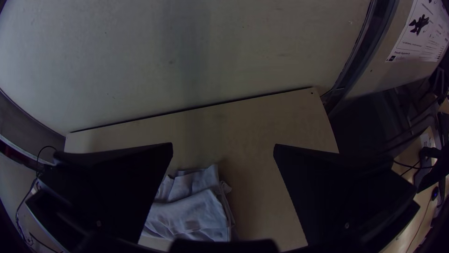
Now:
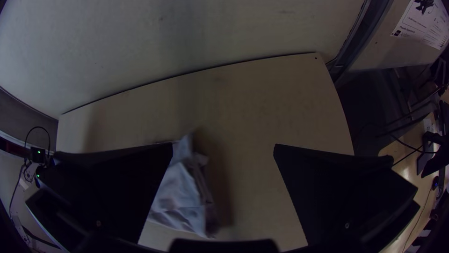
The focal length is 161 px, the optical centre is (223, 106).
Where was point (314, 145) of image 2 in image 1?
hidden
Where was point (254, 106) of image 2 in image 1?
[254, 141]
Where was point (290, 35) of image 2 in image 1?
[288, 74]
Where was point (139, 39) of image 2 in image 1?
[150, 78]
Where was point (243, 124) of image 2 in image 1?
[244, 157]
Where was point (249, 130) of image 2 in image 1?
[249, 162]
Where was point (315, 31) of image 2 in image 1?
[311, 68]
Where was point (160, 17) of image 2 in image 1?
[169, 60]
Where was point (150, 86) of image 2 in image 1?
[159, 118]
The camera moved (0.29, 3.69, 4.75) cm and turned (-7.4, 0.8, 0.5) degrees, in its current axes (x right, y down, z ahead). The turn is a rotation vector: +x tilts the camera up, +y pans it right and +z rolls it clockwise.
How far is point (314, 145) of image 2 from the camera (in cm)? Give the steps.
In image 1: hidden, so can't triangulate
Depth: about 31.8 cm
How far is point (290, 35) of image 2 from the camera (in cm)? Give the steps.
In image 1: (288, 74)
Lens distortion: too large to triangulate
Depth: about 35.3 cm
